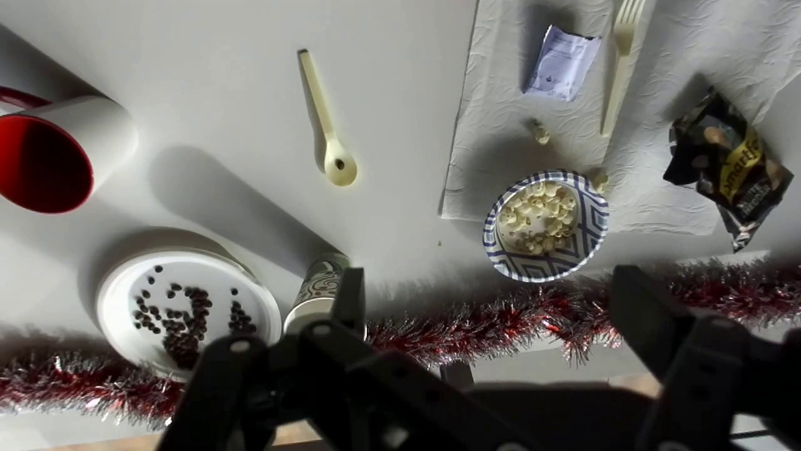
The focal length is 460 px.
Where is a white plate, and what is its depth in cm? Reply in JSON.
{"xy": [198, 268], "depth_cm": 56.6}
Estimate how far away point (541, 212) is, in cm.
54.8
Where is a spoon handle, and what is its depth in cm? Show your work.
Position in the image: (307, 64)
Opposite edges: (303, 50), (330, 136)
Size in the image = sqrt((330 - 303)**2 + (136 - 50)**2) = 90 px
Real size ~ 8.9 cm
Distance = focal length * real size / size in the image = 460 * 8.9 / 90 = 45.5 cm
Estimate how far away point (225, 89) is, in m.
0.470
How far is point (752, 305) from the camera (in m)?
0.627
